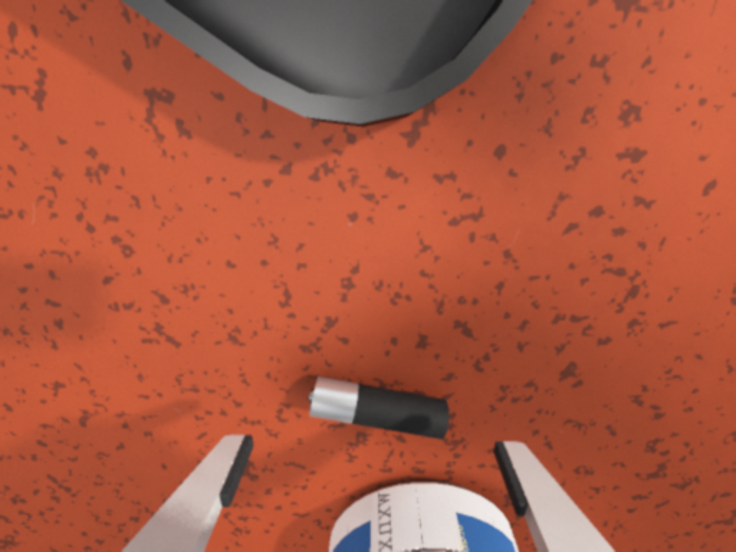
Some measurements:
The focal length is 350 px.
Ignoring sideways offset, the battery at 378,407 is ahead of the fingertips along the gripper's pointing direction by 2.3 centimetres.
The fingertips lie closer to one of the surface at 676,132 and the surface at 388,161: the surface at 388,161.
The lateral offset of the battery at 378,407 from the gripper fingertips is 0.2 centimetres to the right.
